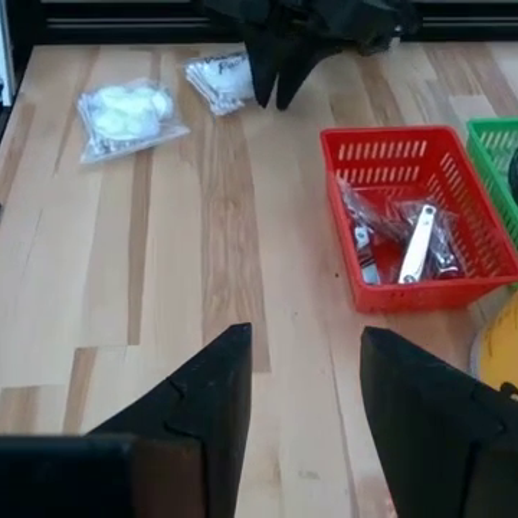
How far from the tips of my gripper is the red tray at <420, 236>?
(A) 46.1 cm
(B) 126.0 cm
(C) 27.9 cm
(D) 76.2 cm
C
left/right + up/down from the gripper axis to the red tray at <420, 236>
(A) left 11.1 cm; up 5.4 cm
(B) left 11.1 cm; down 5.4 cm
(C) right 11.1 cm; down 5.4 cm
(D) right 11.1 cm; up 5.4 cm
C
